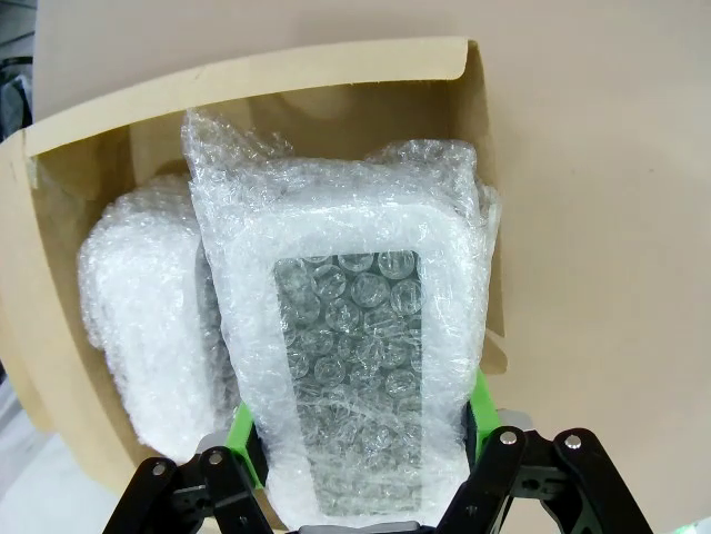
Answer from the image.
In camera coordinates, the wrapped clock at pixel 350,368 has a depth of 11 centimetres.
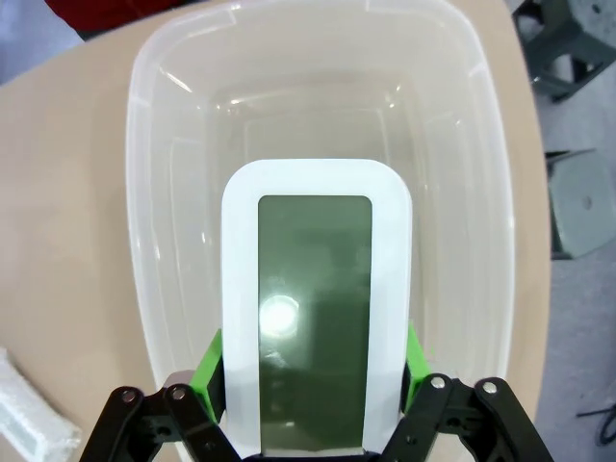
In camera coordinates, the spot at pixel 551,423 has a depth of 117 centimetres.
